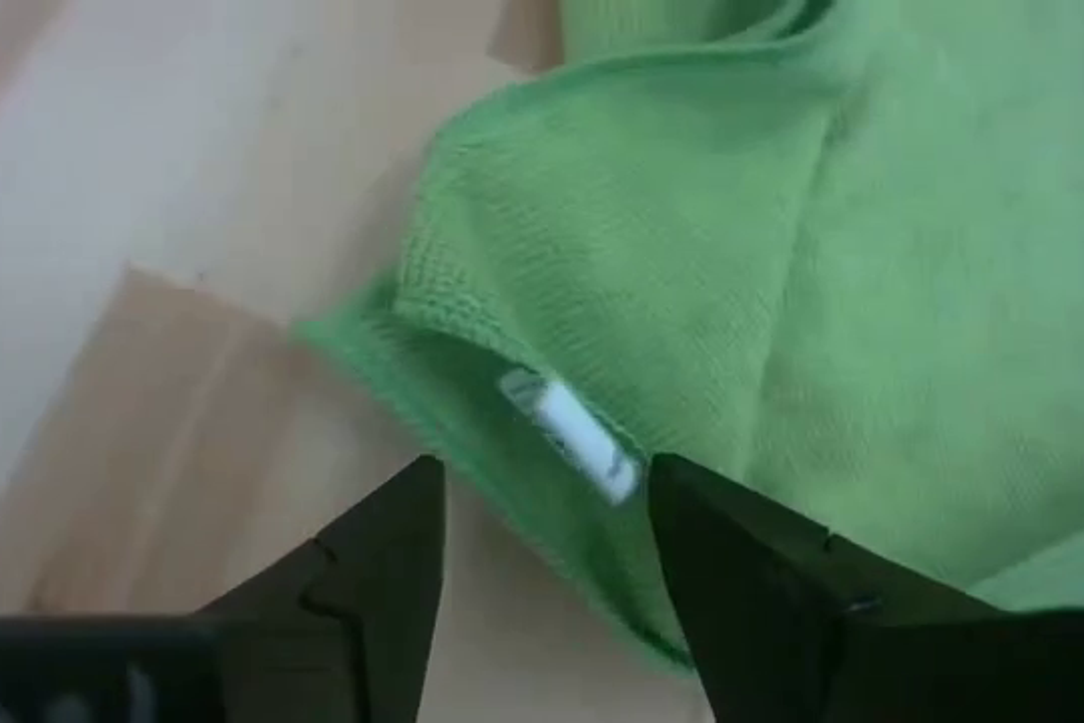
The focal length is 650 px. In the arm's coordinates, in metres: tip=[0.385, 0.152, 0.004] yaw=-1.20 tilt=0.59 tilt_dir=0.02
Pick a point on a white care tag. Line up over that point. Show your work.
White care tag: at (545, 398)
Where the gripper would land: (533, 476)
Offset right in the picture ≈ -0.002 m
Offset up in the picture ≈ 0.012 m
Picture right, in the arm's axes = (cos(yaw), sin(yaw)) = (cos(-1.20), sin(-1.20)) = (0.362, -0.932)
Picture up, in the arm's axes = (-sin(yaw), cos(yaw)) = (0.932, 0.362)
Move = offset right * picture right + offset up * picture up = -0.002 * (0.362, -0.932) + 0.012 * (0.932, 0.362) = (0.010, 0.006) m
Target = tip + move = (0.385, 0.152) + (0.010, 0.006) = (0.395, 0.158) m
Distance to move = sqrt(0.010^2 + 0.006^2) = 0.012 m
Already lined up (within 0.02 m)? 0.012 < 0.02, so yes
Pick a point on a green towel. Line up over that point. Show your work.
Green towel: at (771, 223)
Where the gripper would land: (533, 476)
Offset right in the picture ≈ 0.051 m
Offset up in the picture ≈ 0.052 m
Picture right, in the arm's axes = (cos(yaw), sin(yaw)) = (cos(-1.20), sin(-1.20)) = (0.362, -0.932)
Picture up, in the arm's axes = (-sin(yaw), cos(yaw)) = (0.932, 0.362)
Move = offset right * picture right + offset up * picture up = 0.051 * (0.362, -0.932) + 0.052 * (0.932, 0.362) = (0.067, -0.029) m
Target = tip + move = (0.385, 0.152) + (0.067, -0.029) = (0.452, 0.123) m
Distance to move = sqrt(0.067^2 + (-0.029)^2) = 0.073 m
Already lined up (within 0.02 m)? 0.073 >= 0.02, so no
